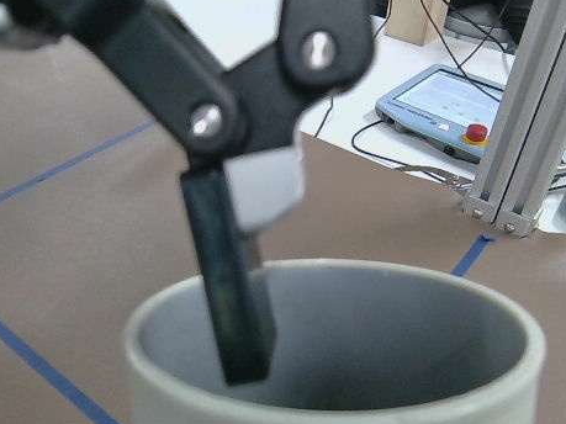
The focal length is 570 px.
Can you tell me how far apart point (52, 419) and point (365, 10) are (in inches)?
14.22

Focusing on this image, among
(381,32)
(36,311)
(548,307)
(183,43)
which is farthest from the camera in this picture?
(381,32)

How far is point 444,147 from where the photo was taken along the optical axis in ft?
2.815

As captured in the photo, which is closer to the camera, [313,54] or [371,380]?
[313,54]

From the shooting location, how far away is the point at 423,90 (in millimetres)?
965

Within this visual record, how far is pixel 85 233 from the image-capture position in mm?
524

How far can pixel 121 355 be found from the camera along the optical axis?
0.419 metres

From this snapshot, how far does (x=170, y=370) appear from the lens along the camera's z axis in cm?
15.7

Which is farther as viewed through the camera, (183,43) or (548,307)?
(548,307)

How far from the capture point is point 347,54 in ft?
0.362

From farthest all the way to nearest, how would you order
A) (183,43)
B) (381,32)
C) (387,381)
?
1. (381,32)
2. (387,381)
3. (183,43)

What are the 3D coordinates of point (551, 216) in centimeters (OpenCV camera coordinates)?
(35.1, 0.6, 75.1)

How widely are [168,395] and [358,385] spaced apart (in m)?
0.088

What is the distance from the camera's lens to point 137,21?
107 mm

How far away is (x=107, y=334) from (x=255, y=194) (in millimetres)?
355

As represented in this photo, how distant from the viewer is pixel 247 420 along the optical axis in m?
0.104

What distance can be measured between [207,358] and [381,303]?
56 mm

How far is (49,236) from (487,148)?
1.339 feet

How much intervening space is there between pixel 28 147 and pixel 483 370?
59.6cm

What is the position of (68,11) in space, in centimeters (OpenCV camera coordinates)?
(-3.9, -3.6, 10.3)

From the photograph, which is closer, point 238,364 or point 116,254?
point 238,364

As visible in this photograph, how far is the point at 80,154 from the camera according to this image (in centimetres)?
62.7

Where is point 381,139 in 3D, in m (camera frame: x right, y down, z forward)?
(0.153, -0.112, 0.889)
